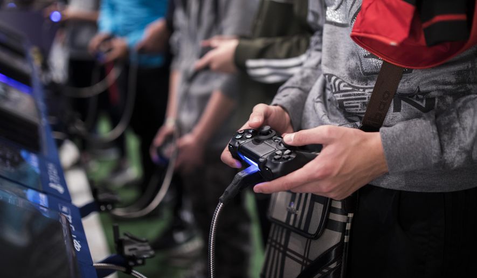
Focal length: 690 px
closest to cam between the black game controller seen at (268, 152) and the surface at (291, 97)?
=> the black game controller seen at (268, 152)
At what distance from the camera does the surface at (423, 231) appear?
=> 4.0 ft
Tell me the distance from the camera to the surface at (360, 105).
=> 4.0 ft
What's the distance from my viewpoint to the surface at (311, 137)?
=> 3.6 ft
